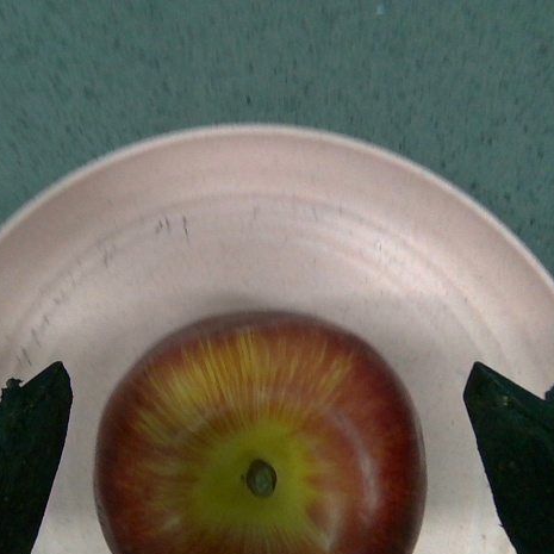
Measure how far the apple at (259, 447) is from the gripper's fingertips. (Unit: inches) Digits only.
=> 0.6
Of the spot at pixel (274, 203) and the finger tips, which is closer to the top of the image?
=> the spot at pixel (274, 203)
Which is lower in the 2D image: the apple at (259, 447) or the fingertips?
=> the apple at (259, 447)
